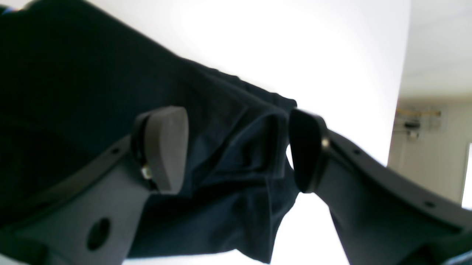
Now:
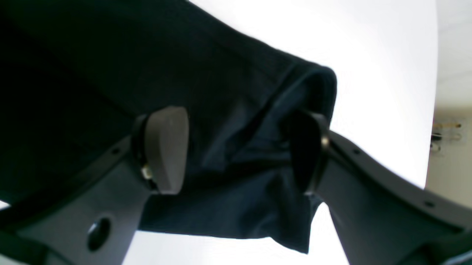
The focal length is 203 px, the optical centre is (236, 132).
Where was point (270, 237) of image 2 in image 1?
[237, 250]
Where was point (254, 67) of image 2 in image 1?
[212, 109]
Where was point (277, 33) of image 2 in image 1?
[240, 62]
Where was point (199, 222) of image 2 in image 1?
[171, 244]
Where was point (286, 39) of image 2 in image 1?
[249, 66]
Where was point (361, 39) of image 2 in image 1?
[325, 58]
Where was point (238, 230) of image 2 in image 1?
[207, 247]
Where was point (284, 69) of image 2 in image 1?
[238, 112]
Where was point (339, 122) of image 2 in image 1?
hidden
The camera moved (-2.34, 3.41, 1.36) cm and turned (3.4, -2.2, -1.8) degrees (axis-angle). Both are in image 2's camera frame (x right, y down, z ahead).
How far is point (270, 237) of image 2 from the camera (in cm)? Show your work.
Same point in image 1: (237, 250)
Lens distortion: small
With the camera's turn undone = (237, 250) rotated by (-3.4, 2.2, 1.8) degrees = (241, 267)
Shift in y = 267 − 237 = 30 px
Pixels from centre = 267 − 132 = 135 px
Depth = (focal length × move down − pixels from centre × move ahead) / shift = (203 × 3.41 − 135 × 1.36) / 30 = (692.23 − 183.6) / 30 = 508.63 / 30 = 17.0 cm
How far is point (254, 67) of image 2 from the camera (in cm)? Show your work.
Same point in image 1: (212, 109)
Lens distortion: small
With the camera's turn undone = (212, 109) rotated by (-3.4, 2.2, 1.8) degrees = (221, 121)
Shift in y = 121 − 67 = 54 px
Pixels from centre = 121 − 132 = -11 px
Depth = (focal length × move down − pixels from centre × move ahead) / shift = (203 × 3.41 − (-11) × 1.36) / 54 = (692.23 − (-14.96)) / 54 = 707.19 / 54 = 13.1 cm
